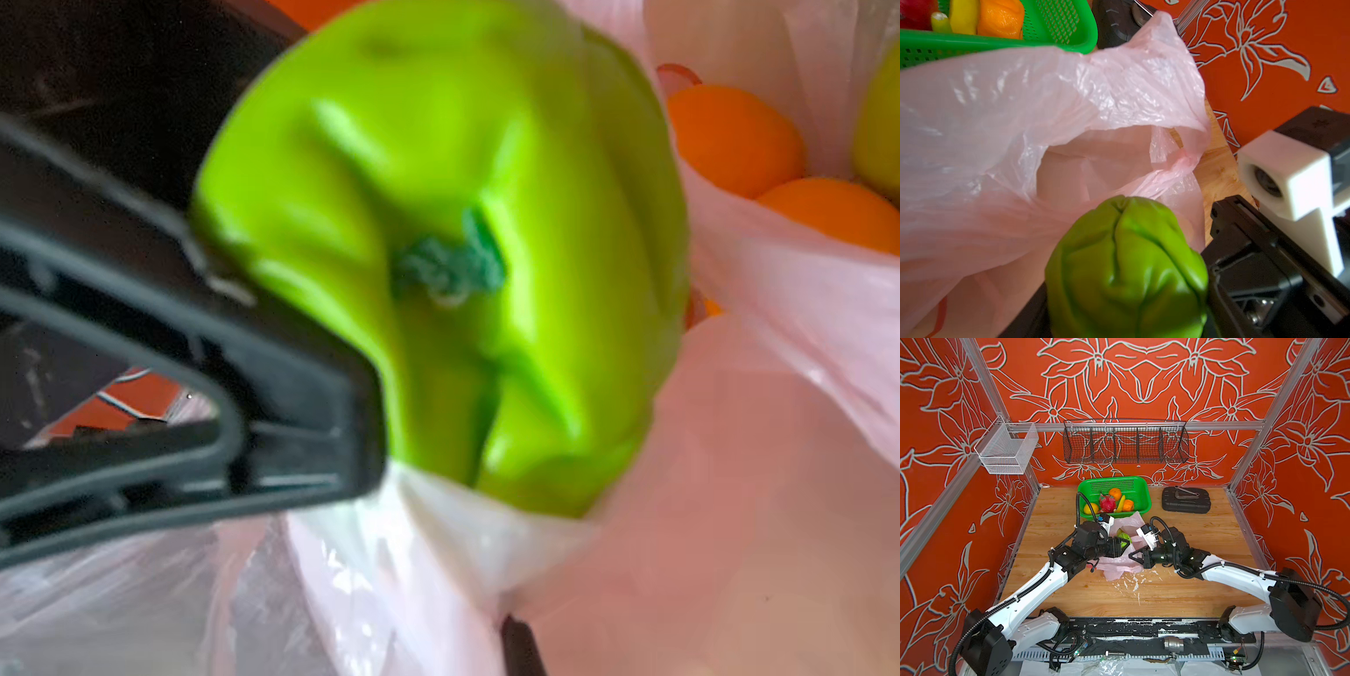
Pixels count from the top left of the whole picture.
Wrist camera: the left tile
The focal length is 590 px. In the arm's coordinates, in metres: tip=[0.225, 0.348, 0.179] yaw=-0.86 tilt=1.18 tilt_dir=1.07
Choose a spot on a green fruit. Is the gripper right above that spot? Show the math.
Green fruit: pixel (450, 238)
Where the gripper would land: (490, 655)
Error right in the image ≈ 0.030 m (measured parallel to the ground, though from here the point appears left of the landing spot)
Error up in the image ≈ 0.036 m
Image right, in the arm's axes = (cos(yaw), sin(yaw)) = (cos(-0.86), sin(-0.86)) = (0.652, -0.758)
Image up, in the arm's axes = (-sin(yaw), cos(yaw)) = (0.758, 0.652)
Move = error right · image right + error up · image up = 0.030 · (0.652, -0.758) + 0.036 · (0.758, 0.652) = (0.047, 0.001) m
New position = tip + move = (0.225, 0.348) + (0.047, 0.001) = (0.272, 0.349) m
Length of the move = √(0.047² + 0.001²) = 0.047 m
Lined up (within 0.02 m)? 0.047 ≥ 0.02, so no
